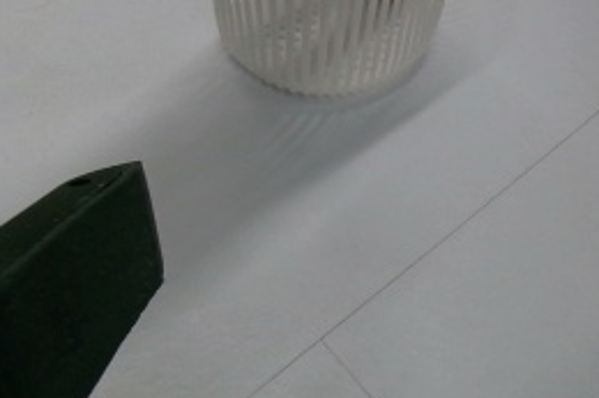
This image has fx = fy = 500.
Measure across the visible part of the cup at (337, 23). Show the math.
True span ≈ 11.2 cm
Endpoints: (217, 23), (436, 23)
Span in the image = 436 - 217 = 219 px
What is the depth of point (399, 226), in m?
0.23
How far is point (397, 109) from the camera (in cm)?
26.6
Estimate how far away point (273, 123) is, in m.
0.25
